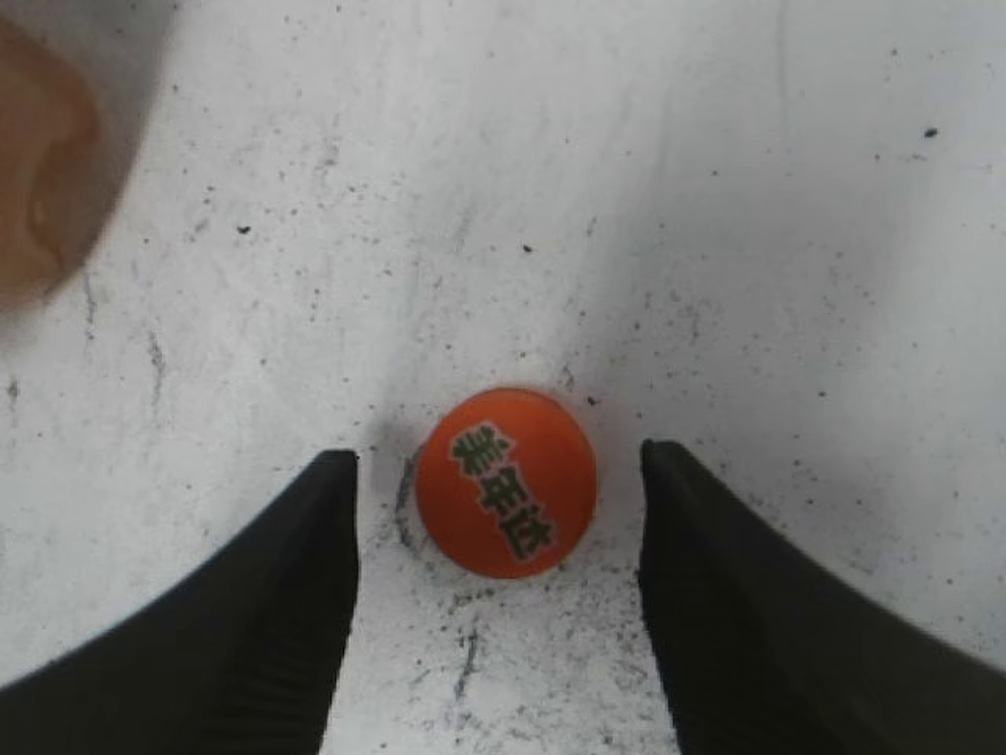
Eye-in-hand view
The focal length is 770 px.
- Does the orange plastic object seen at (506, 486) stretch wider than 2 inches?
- no
